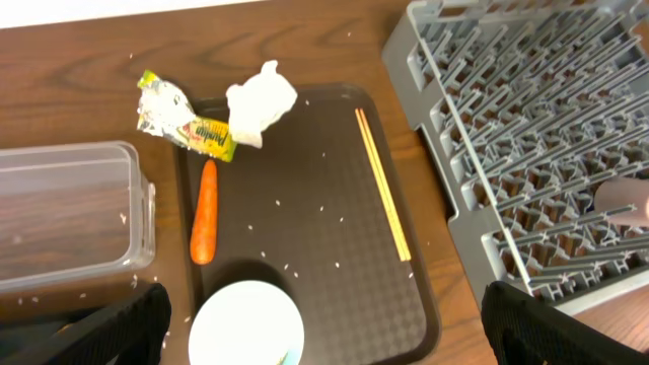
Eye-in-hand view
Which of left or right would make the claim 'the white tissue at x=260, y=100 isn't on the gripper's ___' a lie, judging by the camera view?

left

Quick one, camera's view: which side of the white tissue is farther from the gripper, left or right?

left

